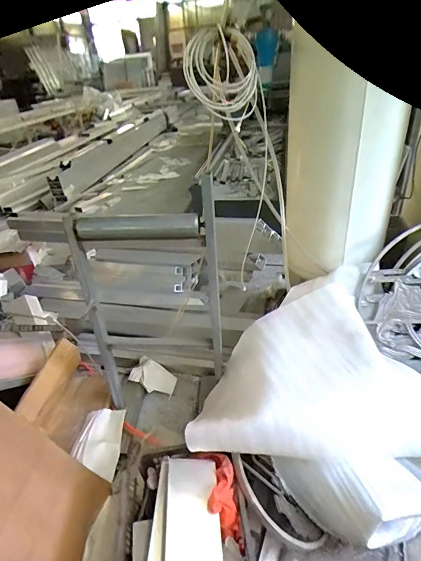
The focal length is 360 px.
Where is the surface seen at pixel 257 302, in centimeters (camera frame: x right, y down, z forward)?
(30.0, 14.1, 229.6)

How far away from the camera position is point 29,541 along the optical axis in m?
1.077

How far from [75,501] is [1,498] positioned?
0.301m

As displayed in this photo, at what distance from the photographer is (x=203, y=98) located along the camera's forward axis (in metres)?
1.378

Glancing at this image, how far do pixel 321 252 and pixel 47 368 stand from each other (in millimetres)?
1411

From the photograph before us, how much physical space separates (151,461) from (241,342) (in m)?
0.529

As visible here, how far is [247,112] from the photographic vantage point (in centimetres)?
160.9

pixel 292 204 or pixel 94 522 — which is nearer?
pixel 94 522

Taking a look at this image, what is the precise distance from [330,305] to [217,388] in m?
0.558

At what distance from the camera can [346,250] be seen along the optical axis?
5.645 ft

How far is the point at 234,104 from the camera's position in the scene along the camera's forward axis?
4.858ft

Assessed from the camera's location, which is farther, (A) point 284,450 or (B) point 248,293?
(B) point 248,293

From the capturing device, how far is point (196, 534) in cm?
108.2

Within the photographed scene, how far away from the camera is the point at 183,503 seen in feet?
3.697

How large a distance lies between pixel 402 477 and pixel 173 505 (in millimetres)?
701

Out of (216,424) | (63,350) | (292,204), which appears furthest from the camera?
(292,204)

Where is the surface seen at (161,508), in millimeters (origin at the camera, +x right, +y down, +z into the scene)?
(-143, 669, 1045)

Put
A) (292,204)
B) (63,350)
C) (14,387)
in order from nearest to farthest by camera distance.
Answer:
(14,387) < (63,350) < (292,204)

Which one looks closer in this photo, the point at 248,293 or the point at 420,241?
the point at 420,241

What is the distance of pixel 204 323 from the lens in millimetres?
1903

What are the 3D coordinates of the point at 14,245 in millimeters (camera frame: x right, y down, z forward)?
(-1381, -246, 2522)

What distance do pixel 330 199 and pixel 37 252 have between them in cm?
206.7

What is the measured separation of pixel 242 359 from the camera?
1326mm
